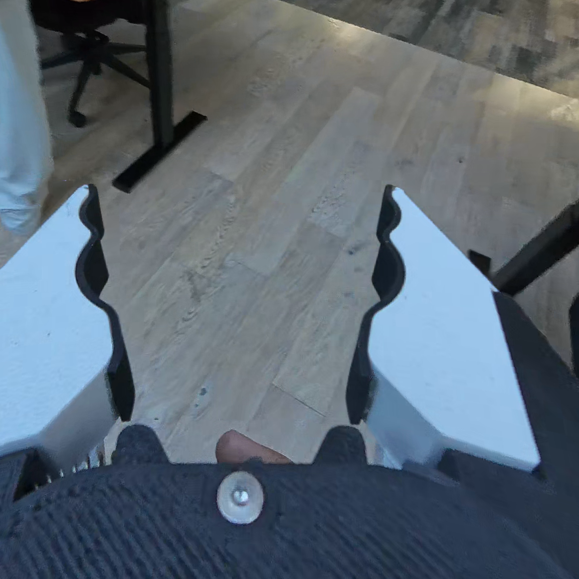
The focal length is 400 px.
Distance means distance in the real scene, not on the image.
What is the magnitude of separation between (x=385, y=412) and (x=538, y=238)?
1.23 metres

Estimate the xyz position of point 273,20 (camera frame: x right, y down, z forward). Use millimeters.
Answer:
(-121, -1808, 2383)

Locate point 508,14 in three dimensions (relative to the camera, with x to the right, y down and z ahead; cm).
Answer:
(168.8, -220.1, 304.6)

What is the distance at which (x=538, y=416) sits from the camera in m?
0.07

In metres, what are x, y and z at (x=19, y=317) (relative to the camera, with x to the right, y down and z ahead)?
(-0.054, 0.005, 0.075)

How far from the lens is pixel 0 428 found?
60mm

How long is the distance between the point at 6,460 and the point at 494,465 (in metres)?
0.07

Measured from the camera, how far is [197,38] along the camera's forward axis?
2.10 metres

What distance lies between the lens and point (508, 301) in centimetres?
9.2

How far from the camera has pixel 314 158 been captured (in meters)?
1.73

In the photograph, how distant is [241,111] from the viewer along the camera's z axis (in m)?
1.81

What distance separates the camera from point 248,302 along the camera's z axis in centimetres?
131.0

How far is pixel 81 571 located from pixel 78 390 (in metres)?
0.03

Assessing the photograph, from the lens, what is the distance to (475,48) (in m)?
2.63

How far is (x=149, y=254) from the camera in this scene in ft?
4.34
